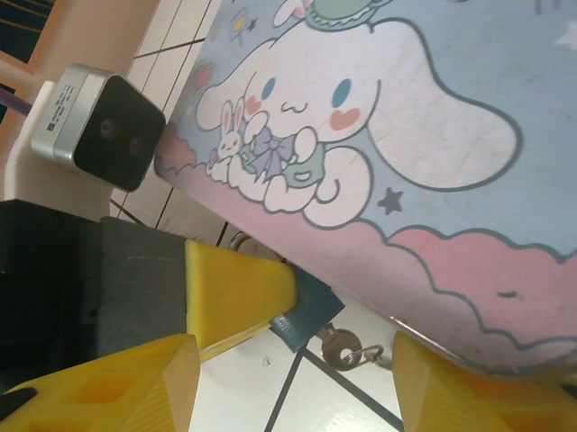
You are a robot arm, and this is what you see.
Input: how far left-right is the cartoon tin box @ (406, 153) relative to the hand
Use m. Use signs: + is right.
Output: +0.023
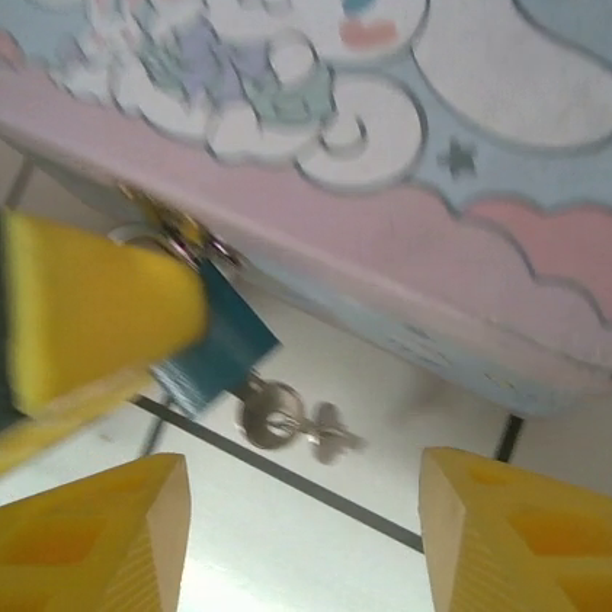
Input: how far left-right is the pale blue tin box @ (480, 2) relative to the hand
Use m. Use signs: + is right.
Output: +0.029
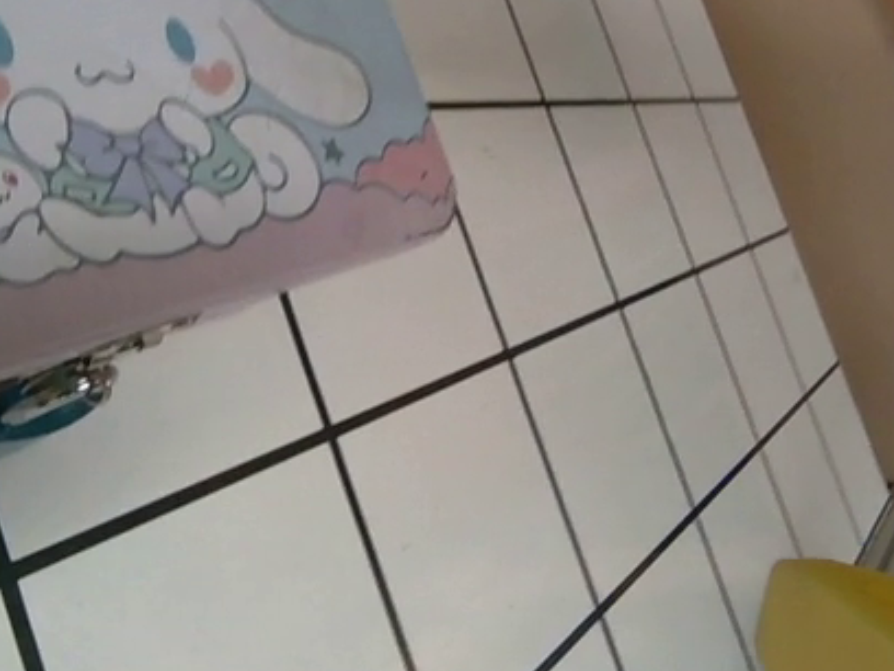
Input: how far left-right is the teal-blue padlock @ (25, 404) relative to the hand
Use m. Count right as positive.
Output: -0.061
